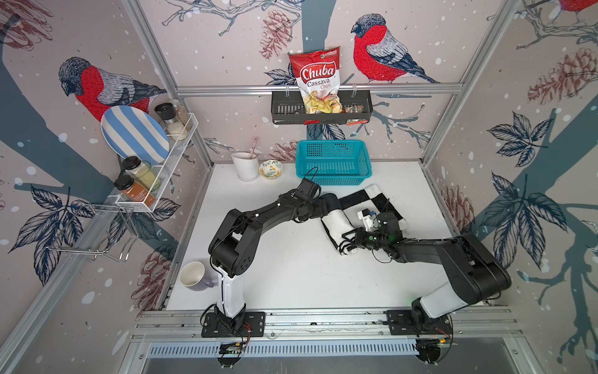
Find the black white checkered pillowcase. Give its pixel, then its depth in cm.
(341, 218), 93.1 cm
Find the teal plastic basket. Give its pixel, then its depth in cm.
(328, 162), 123.2 cm
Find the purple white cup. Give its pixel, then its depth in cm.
(194, 271), 77.8 cm
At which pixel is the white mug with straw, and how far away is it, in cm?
(246, 163), 106.2 cm
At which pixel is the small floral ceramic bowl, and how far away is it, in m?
(271, 170), 1.194 m
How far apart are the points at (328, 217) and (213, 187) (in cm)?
60.6
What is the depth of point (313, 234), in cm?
95.5
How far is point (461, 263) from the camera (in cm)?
47.3
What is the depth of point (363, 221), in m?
0.866
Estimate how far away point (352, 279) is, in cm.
84.8
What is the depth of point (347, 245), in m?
0.852
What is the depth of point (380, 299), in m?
0.806
